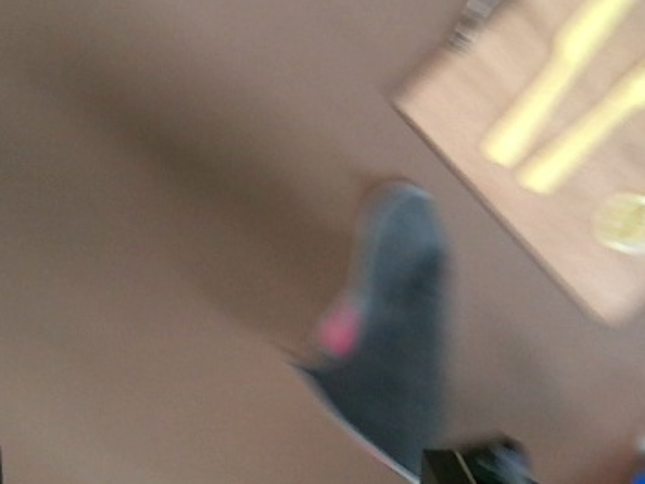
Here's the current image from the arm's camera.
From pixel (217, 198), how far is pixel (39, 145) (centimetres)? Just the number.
14.9

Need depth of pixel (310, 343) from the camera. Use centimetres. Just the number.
69.3

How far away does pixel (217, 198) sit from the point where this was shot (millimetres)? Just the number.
592

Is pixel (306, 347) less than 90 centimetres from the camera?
yes

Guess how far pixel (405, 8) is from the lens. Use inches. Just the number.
21.6

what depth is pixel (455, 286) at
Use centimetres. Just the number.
69.8

